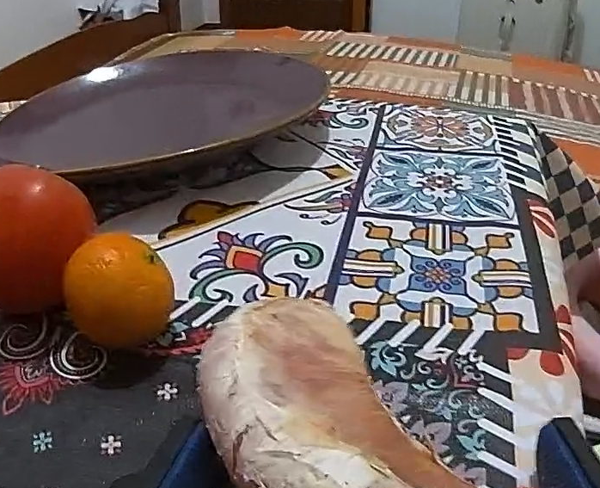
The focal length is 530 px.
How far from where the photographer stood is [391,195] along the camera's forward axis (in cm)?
22.5

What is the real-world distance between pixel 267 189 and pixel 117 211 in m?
0.066

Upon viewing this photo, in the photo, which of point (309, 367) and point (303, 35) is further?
point (303, 35)

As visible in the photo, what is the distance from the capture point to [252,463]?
9.4cm

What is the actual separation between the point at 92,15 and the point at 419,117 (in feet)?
6.394

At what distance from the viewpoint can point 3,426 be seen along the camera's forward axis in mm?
127

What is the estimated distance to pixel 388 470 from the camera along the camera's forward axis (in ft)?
0.300

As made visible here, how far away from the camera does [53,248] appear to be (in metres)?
0.147

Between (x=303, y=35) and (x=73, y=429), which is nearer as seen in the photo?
(x=73, y=429)

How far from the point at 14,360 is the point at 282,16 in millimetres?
2858

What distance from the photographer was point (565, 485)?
0.086 metres

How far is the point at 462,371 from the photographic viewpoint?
140 millimetres

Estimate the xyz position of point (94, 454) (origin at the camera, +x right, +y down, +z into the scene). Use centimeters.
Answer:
(-5.4, 5.2, 12.2)

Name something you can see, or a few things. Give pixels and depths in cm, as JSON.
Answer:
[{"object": "tomato", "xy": [21, 240], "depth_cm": 14.2}, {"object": "plate", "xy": [155, 120], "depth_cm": 28.9}]

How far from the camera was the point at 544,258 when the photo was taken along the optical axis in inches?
7.16

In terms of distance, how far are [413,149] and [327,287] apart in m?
0.119

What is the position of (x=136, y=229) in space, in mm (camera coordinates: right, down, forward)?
(-67, -7, 210)

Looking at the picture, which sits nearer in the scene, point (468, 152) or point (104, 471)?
point (104, 471)
